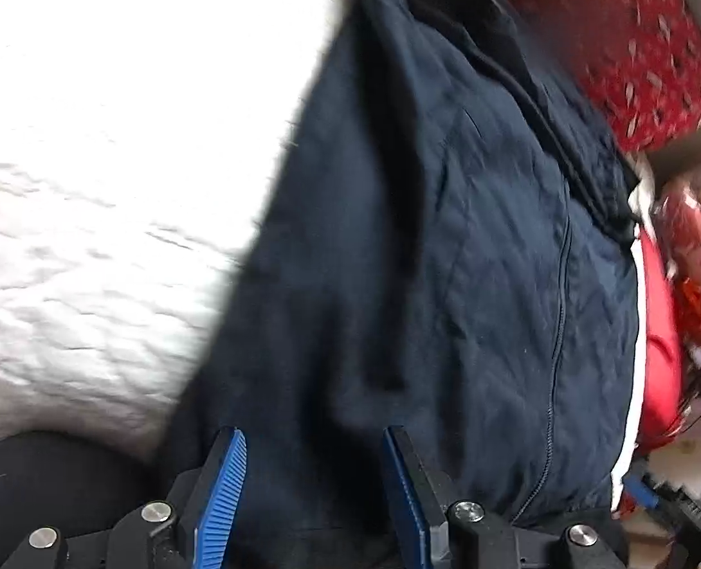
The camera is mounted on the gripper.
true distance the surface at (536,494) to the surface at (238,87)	0.310 metres
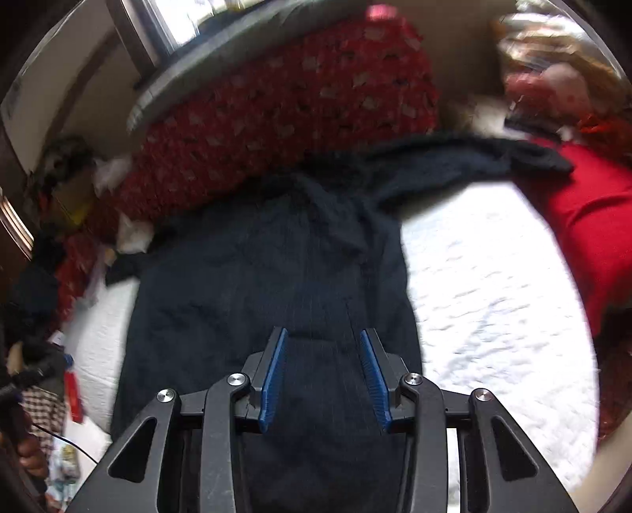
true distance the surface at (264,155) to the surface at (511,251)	0.560 metres
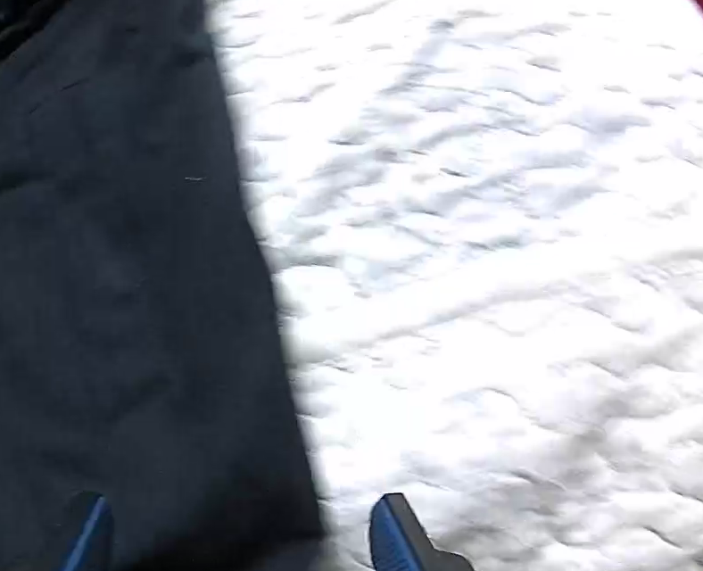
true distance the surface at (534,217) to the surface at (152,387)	0.137 metres
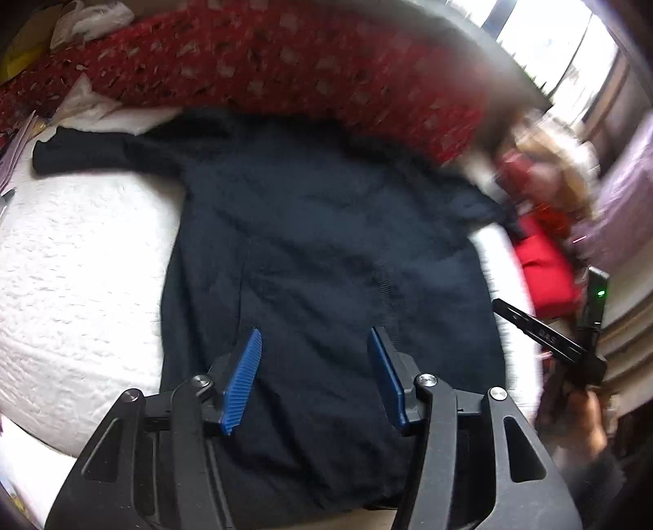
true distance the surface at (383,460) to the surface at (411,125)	0.615 metres
